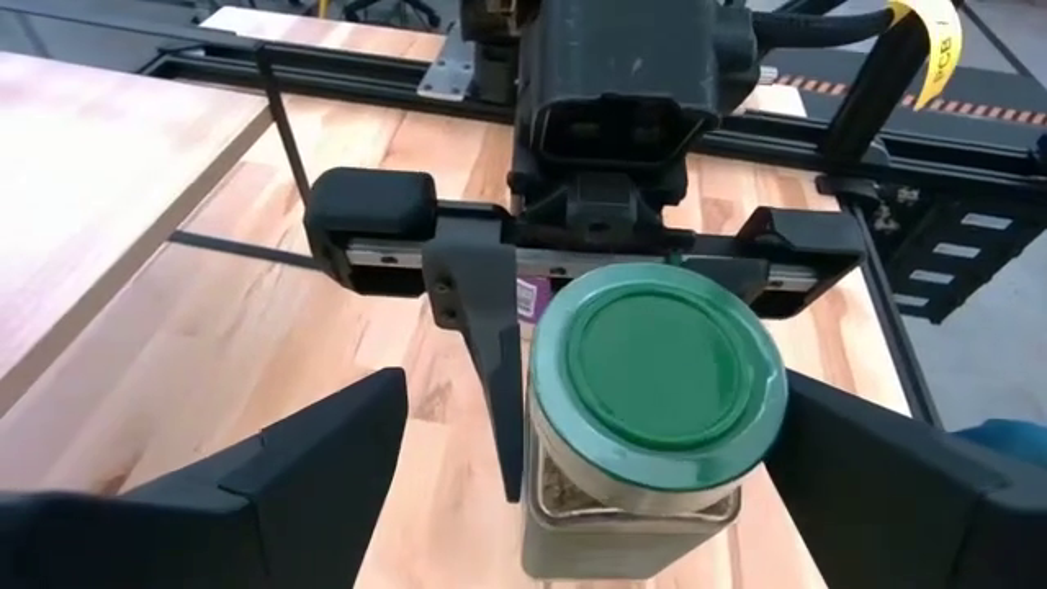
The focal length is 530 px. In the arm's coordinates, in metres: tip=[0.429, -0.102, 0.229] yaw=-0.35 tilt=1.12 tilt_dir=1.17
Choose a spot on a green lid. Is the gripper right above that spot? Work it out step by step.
Green lid: pixel (663, 360)
Where the gripper would land: (576, 391)
Offset right in the image: about 0.011 m
Offset up in the image: about -0.007 m, ignoring height (the point only appears above the landing spot because of the viewpoint)
Image right, in the arm's axes = (cos(yaw), sin(yaw)) = (cos(-0.35), sin(-0.35)) = (0.939, -0.343)
Image up, in the arm's axes = (-sin(yaw), cos(yaw)) = (0.343, 0.939)
Move = offset right * image right + offset up * image up = 0.011 * (0.939, -0.343) + (-0.007) * (0.343, 0.939) = (0.008, -0.010) m
New position = tip + move = (0.429, -0.102) + (0.008, -0.010) = (0.437, -0.112) m
Distance to move = sqrt(0.008^2 + (-0.010)^2) = 0.013 m
Lined up (within 0.02 m)? 0.013 < 0.02, so yes
